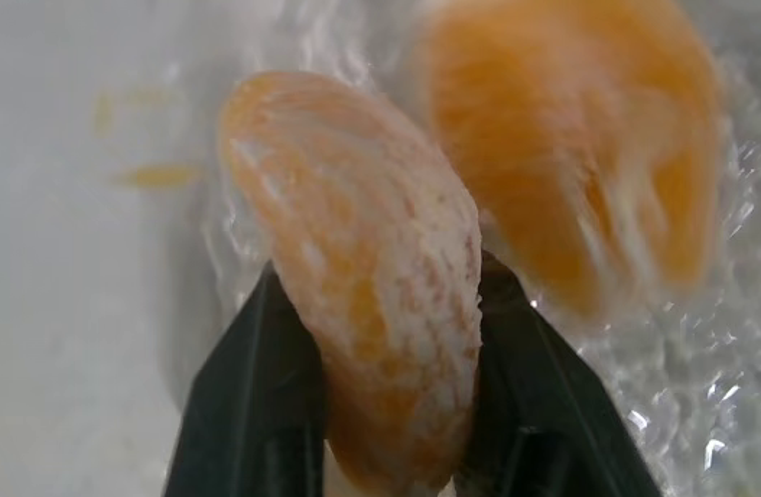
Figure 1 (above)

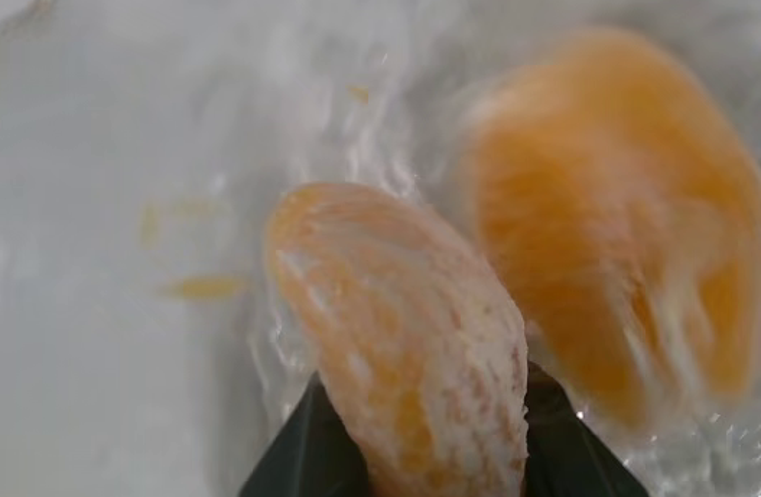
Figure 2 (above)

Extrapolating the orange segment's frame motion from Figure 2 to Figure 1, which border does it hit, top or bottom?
top

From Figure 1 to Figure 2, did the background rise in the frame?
no

